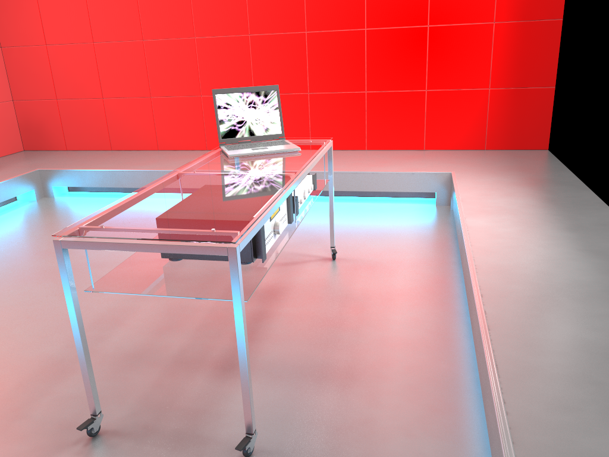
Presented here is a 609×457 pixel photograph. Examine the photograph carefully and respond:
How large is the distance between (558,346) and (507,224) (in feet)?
3.81

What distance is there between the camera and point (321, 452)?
1.60m

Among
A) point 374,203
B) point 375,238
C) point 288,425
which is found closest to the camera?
point 288,425

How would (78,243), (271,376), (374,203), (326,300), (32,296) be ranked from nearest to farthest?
1. (78,243)
2. (271,376)
3. (326,300)
4. (32,296)
5. (374,203)

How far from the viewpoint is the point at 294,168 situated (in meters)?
2.14

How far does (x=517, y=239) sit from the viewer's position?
2.49 m

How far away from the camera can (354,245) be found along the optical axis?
319 centimetres

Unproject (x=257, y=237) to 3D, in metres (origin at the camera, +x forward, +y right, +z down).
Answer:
(1.74, -0.15, 0.03)

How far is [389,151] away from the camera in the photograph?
15.0 feet

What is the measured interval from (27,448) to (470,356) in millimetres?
1575

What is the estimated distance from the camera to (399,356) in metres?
2.06

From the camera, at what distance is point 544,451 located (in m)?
1.23

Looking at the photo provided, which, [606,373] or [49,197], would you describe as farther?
[49,197]

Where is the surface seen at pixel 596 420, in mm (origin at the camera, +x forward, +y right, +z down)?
(1320, 730, 480)

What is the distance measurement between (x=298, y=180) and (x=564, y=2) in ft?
10.3

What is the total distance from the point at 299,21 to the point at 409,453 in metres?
3.73

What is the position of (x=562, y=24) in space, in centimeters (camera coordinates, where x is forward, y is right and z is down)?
(401, 196, -155)

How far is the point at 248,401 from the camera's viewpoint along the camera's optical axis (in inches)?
60.7

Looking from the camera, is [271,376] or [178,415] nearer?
[178,415]

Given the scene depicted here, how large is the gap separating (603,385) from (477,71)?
10.9 feet

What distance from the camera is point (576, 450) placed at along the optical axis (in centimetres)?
123

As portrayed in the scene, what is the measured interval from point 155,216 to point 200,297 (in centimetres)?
29

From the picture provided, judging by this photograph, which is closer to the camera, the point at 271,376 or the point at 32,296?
the point at 271,376
